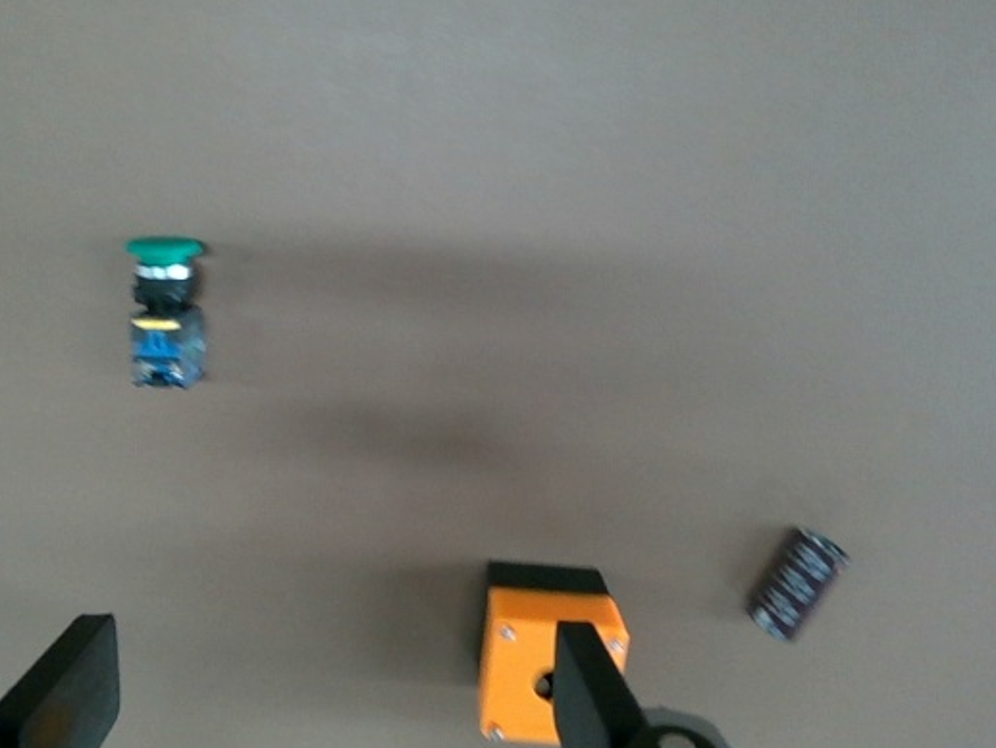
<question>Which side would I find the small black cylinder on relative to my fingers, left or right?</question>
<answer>Right.</answer>
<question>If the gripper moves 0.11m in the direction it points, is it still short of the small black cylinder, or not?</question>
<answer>Yes.</answer>
